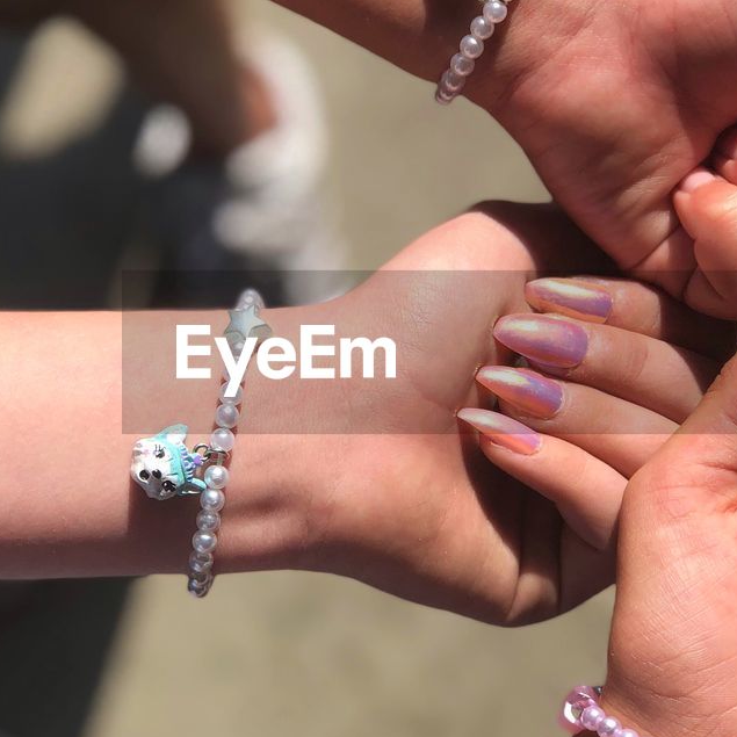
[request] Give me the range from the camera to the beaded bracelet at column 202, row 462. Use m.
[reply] Depth: 0.298 m.
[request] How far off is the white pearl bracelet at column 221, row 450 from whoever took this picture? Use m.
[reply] 0.301 m from the camera.
